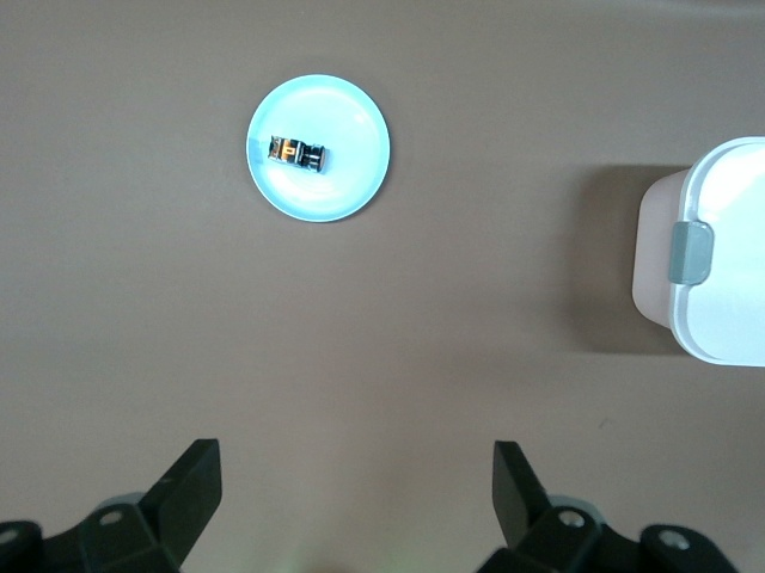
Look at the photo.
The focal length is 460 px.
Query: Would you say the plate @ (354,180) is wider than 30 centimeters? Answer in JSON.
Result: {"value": false}
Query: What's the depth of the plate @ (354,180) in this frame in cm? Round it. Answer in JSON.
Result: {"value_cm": 61}
